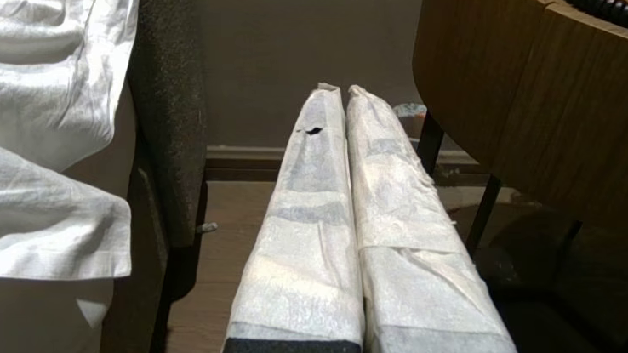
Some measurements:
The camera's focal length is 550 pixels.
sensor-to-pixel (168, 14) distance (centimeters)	60
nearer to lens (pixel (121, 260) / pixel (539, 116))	pixel (121, 260)
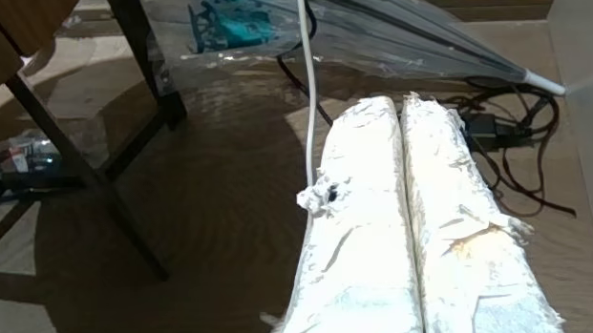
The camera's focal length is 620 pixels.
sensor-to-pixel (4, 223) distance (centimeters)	81
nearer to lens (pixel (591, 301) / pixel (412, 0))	pixel (591, 301)
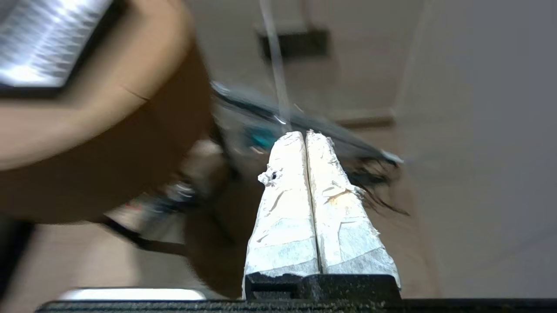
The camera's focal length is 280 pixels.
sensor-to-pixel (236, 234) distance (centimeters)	82
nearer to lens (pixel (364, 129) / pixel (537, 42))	pixel (537, 42)
